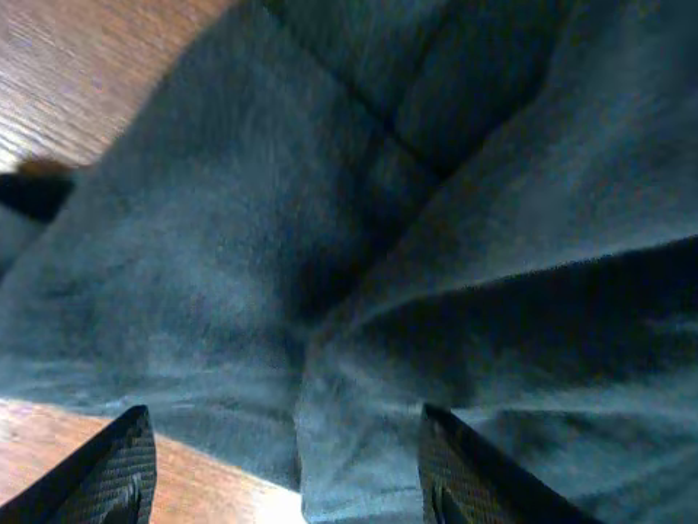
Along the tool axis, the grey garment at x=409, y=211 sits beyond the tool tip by 2 cm.
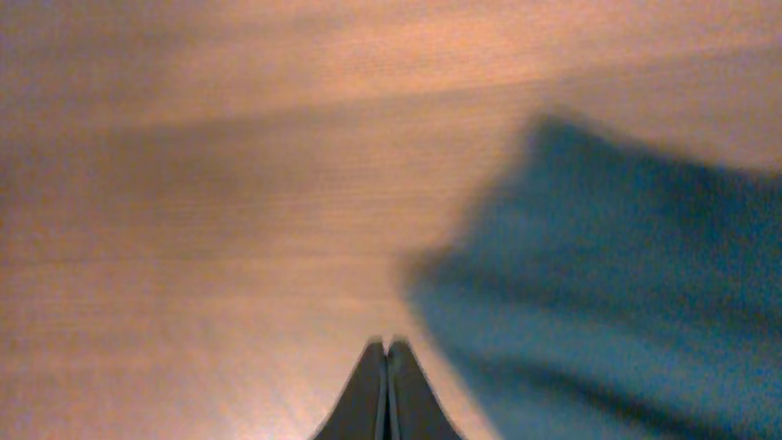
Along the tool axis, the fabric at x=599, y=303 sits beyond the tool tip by 7 cm.
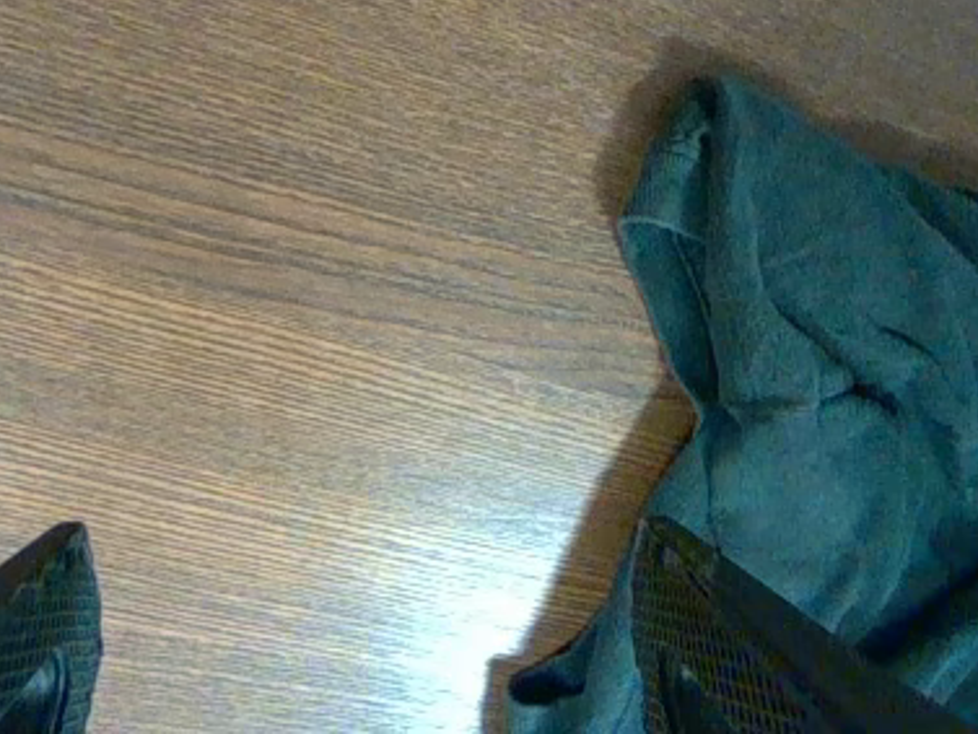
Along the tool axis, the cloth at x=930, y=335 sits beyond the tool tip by 16 cm.
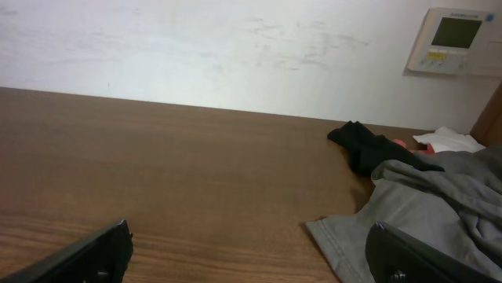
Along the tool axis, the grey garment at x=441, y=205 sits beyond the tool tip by 17 cm.
